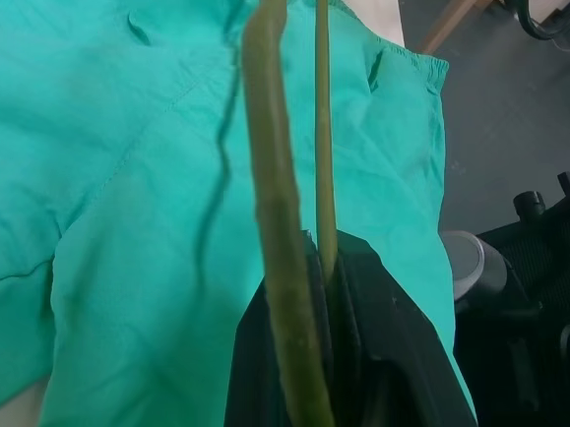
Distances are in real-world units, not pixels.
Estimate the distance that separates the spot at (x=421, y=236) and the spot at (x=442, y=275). About 0.8 inches, straight-line.
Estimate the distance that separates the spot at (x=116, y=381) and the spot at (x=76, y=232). About 1.9 inches, straight-line.
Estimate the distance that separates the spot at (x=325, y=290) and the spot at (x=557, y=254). About 20.1 inches, straight-line.
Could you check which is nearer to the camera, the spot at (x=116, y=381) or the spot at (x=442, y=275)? The spot at (x=116, y=381) is nearer.
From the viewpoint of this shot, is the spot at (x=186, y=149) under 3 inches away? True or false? false
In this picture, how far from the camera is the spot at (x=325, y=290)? Approximately 2.8 inches.
